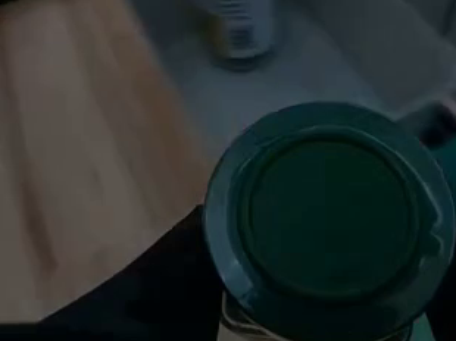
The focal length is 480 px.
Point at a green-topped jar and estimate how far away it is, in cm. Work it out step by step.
Position in the image: (331, 222)
Edges: (203, 208), (453, 244)
Apparent span = √((453 − 203)² + (244 − 208)²) = 253 px
Real span ≈ 4.3 cm
Distance = focal length × real span ÷ apparent span = 480 × 4.3 ÷ 253 = 8.2 cm
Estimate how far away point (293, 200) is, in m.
0.084
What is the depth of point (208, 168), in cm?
31.6
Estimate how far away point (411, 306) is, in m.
0.078
